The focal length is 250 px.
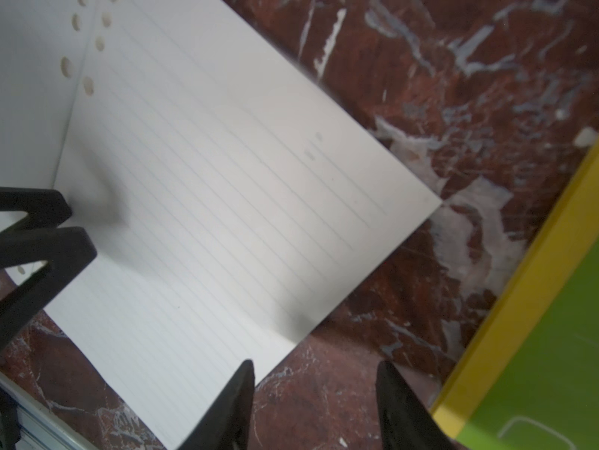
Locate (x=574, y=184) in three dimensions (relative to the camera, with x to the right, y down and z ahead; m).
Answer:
(0.076, -0.010, 0.065)

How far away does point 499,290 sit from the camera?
80mm

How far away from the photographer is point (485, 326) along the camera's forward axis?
0.08 m

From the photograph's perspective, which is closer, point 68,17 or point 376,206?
point 376,206

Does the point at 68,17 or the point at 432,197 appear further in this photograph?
the point at 68,17

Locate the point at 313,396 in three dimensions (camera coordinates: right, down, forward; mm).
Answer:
(7, 76, 120)

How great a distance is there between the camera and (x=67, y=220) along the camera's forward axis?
0.15 m

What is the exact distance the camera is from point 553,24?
0.06 meters

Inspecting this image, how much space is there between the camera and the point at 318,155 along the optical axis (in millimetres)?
91

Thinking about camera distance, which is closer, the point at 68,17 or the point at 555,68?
the point at 555,68

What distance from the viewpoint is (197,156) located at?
0.11 meters

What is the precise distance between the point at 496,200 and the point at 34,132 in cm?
21.5

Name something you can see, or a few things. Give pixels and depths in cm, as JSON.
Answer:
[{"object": "closed green notebook", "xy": [585, 331], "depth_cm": 6.8}]

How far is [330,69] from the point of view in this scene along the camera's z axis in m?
0.08

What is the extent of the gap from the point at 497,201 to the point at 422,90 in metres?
0.04

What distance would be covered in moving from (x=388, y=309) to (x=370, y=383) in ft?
0.11

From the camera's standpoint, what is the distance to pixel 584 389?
7.2 centimetres

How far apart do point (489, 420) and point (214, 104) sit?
149 millimetres
